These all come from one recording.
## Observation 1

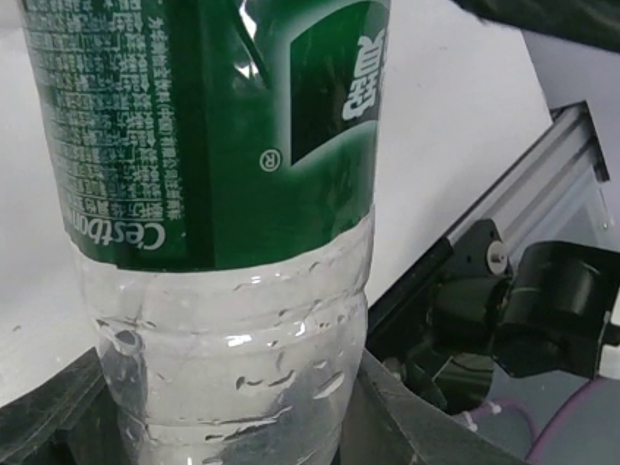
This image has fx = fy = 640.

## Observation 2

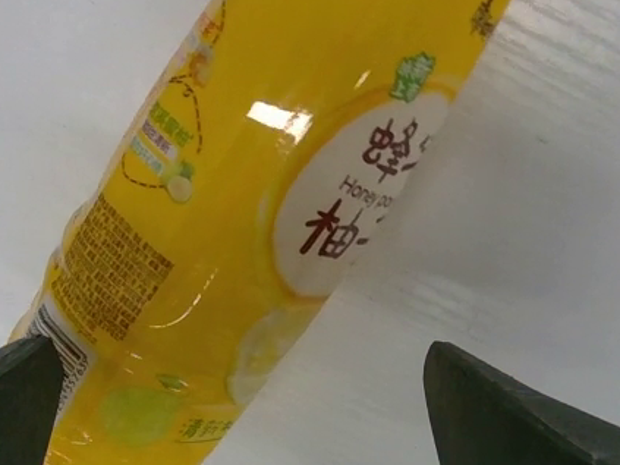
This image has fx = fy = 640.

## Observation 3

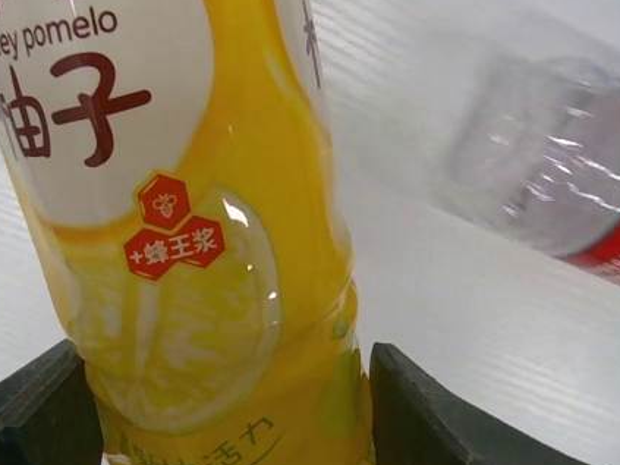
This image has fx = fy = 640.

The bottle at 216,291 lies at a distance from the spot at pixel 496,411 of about 23.2 centimetres.
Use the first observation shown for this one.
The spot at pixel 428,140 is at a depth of 54.5 centimetres.
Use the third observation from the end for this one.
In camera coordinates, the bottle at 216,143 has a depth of 8.5 centimetres.
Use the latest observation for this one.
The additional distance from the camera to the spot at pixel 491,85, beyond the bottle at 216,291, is 15.4 centimetres.
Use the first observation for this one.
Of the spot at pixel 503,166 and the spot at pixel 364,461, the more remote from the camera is the spot at pixel 503,166.
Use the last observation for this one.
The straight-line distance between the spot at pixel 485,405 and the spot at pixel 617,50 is 15.7 centimetres.
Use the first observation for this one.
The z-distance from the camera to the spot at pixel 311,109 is 8.9 centimetres.
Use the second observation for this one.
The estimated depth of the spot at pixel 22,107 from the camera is 20.1 centimetres.
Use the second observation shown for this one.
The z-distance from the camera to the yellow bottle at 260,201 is 13.0 centimetres.
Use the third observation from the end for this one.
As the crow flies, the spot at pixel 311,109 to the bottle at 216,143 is 1.4 centimetres.
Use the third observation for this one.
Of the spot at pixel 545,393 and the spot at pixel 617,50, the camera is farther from the spot at pixel 545,393.
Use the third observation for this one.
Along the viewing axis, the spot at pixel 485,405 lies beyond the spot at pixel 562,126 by 9.0 centimetres.
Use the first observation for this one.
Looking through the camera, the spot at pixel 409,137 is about 53.0 centimetres away.
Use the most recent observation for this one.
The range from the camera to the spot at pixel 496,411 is 29.5 centimetres.
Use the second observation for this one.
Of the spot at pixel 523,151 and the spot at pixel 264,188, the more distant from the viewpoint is the spot at pixel 523,151.
